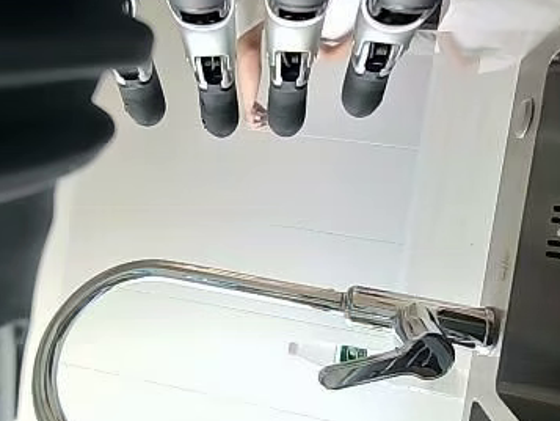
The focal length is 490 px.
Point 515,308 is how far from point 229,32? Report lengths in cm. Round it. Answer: 38 centimetres.
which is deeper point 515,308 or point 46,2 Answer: Point 515,308.
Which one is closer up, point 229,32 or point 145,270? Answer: Point 229,32.
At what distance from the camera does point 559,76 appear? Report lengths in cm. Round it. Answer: 42 centimetres.
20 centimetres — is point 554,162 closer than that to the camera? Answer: No.
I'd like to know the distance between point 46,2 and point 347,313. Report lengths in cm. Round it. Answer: 46 centimetres.
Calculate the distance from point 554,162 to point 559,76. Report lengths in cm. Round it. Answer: 7 centimetres.
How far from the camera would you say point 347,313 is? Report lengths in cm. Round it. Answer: 49 centimetres.
